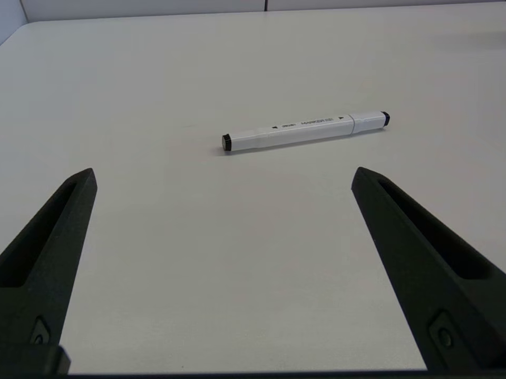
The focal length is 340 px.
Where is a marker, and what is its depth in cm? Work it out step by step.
Pixel: (305, 130)
Endpoints: (221, 144), (389, 118)
Apparent size = sqrt((389 - 221)^2 + (144 - 118)^2) = 170 px
Real size ≈ 15.4 cm
Distance = focal length * real size / apparent size = 340 * 15.4 / 170 = 30.8 cm
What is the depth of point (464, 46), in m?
0.44
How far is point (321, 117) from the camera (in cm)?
33.1
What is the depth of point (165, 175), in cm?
27.7
